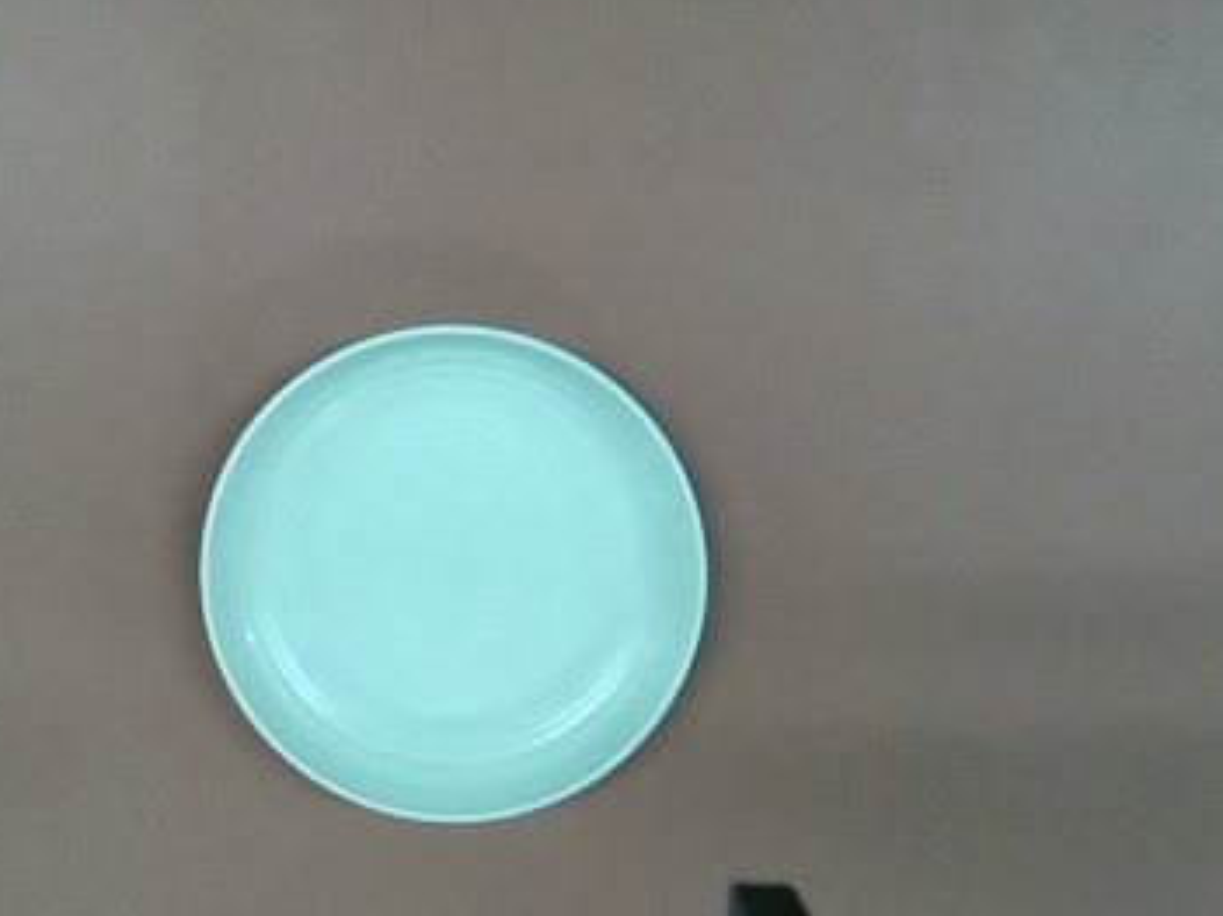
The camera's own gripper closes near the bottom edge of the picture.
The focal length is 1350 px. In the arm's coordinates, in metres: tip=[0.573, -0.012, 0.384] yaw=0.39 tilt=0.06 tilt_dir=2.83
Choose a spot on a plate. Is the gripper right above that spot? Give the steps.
Plate: at (458, 548)
Going straight down, the gripper lands at: (436, 497)
Error right in the image ≈ 0.009 m
Error up in the image ≈ -0.021 m
Image right, in the arm's axes = (cos(yaw), sin(yaw)) = (cos(0.39), sin(0.39)) = (0.925, 0.380)
Image up, in the arm's axes = (-sin(yaw), cos(yaw)) = (-0.380, 0.925)
Move = error right × image right + error up × image up = 0.009 × (0.925, 0.380) + (-0.021) × (-0.380, 0.925) = (0.016, -0.016) m
Goal = tip + move = (0.573, -0.012) + (0.016, -0.016) = (0.589, -0.028) m
Distance to move = √(0.016² + (-0.016)²) = 0.023 m
Lined up (within 0.02 m)? 0.023 ≥ 0.02, so no
